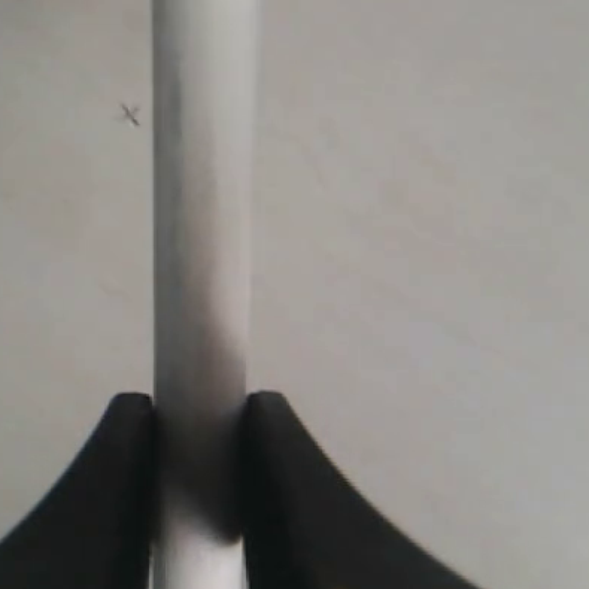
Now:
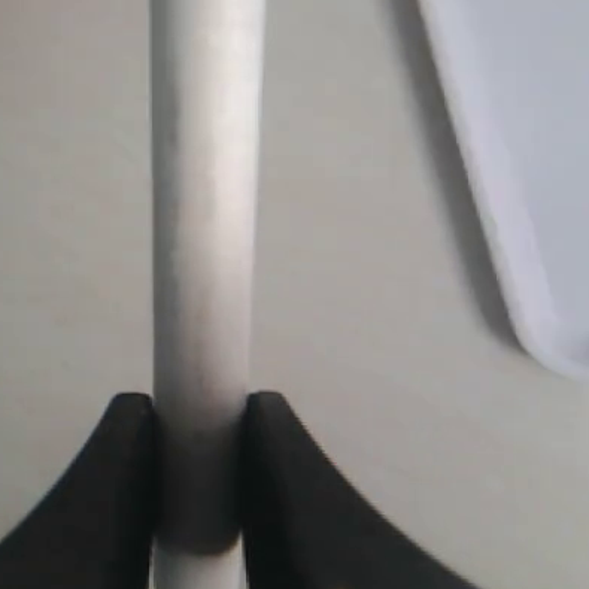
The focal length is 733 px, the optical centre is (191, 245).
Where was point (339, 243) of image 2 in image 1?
[544, 354]
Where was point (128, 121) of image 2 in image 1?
[325, 130]
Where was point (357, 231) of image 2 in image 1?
[572, 346]
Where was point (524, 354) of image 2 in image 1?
out of view
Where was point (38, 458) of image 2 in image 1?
hidden
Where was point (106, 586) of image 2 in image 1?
on the gripper
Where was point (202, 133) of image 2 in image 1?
moved
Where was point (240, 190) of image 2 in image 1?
moved
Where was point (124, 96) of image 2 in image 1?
[329, 97]
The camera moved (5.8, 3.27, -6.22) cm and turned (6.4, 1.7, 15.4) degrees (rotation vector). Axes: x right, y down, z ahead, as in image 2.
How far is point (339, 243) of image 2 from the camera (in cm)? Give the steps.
In image 1: (544, 354)
Lens distortion: small
Corrected for the turn = (544, 354) rotated by (-6.4, -1.7, -15.4) degrees = (550, 340)
Parallax in x = 550 - 339 = 211 px
Pixels from centre = 550 - 191 = 359 px
Depth = (focal length * move right - pixels from centre * move ahead) / parallax = (733 * 5.8 - 359 * (-6.22)) / 211 = (4251.4 - (-2232.98)) / 211 = 6484.38 / 211 = 30.7 cm
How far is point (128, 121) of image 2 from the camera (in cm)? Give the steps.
In image 1: (325, 130)
Lens distortion: small
Corrected for the turn = (325, 130) rotated by (-6.4, -1.7, -15.4) degrees = (277, 184)
Parallax in x = 277 - 128 = 149 px
Pixels from centre = 277 - 191 = 86 px
Depth = (focal length * move right - pixels from centre * move ahead) / parallax = (733 * 5.8 - 86 * (-6.22)) / 149 = (4251.4 - (-534.92)) / 149 = 4786.32 / 149 = 32.1 cm
